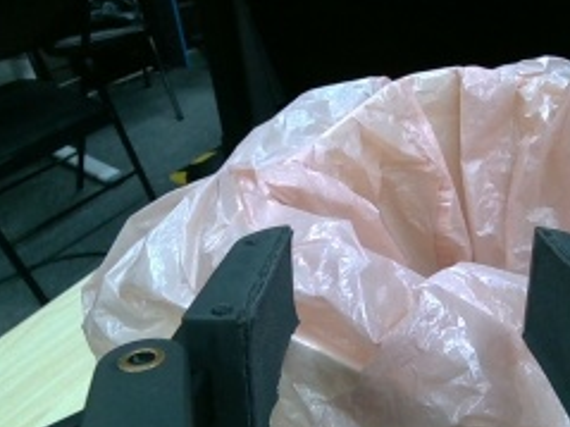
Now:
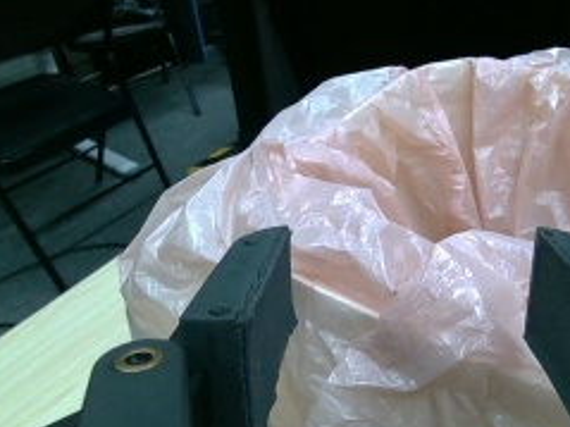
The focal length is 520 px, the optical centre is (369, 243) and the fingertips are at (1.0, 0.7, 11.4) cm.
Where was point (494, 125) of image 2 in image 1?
[483, 138]
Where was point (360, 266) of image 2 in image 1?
[338, 314]
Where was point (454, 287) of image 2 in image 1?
[445, 339]
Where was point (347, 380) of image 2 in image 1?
out of view
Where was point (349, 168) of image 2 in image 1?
[328, 191]
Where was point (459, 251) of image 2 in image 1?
[449, 293]
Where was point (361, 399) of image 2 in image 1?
out of view
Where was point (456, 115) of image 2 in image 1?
[442, 128]
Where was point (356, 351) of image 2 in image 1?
[336, 410]
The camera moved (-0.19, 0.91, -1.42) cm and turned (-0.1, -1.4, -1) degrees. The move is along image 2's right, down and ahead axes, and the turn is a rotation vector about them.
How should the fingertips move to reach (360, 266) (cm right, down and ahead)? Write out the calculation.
In image 1: (338, 314)
Lens distortion: small
With the camera's turn undone = (338, 314) rotated by (0.1, 1.4, 1) degrees = (350, 313)
Shift in y = 313 - 266 = 47 px
Pixels from centre = 313 - 243 = 70 px
Depth = (focal length * move down - pixels from centre * move ahead) / shift = (520 * 0.91 - 70 * (-1.42)) / 47 = (473.2 - (-99.4)) / 47 = 572.6 / 47 = 12.2 cm
Right of the camera = (x - centre x) * depth / focal length = (360 - 369) * 12.2 / 520 = -0.2 cm
Down from the camera = (y - centre y) * depth / focal length = (266 - 243) * 12.2 / 520 = 0.5 cm
Offset = (right, down, depth) - fingertips = (-0.2, 0.5, 12.2) - (1.0, 0.7, 11.4) = (-1.2, -0.2, 0.8) cm
Would the fingertips close on that exact spot? maybe
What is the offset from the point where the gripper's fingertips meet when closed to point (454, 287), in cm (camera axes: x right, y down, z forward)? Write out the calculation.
In image 1: (445, 339)
Lens distortion: small
With the camera's turn undone = (445, 339) rotated by (0.1, 1.4, 1) degrees = (456, 340)
Shift in y = 340 - 287 = 53 px
Pixels from centre = 340 - 243 = 97 px
Depth = (focal length * move down - pixels from centre * move ahead) / shift = (520 * 0.91 - 97 * (-1.42)) / 53 = (473.2 - (-137.74)) / 53 = 610.94 / 53 = 11.5 cm
Right of the camera = (x - centre x) * depth / focal length = (454 - 369) * 11.5 / 520 = 1.9 cm
Down from the camera = (y - centre y) * depth / focal length = (287 - 243) * 11.5 / 520 = 1.0 cm
Offset = (right, down, depth) - fingertips = (1.9, 1.0, 11.5) - (1.0, 0.7, 11.4) = (0.9, 0.3, 0.1) cm
Would the fingertips close on that exact spot? yes
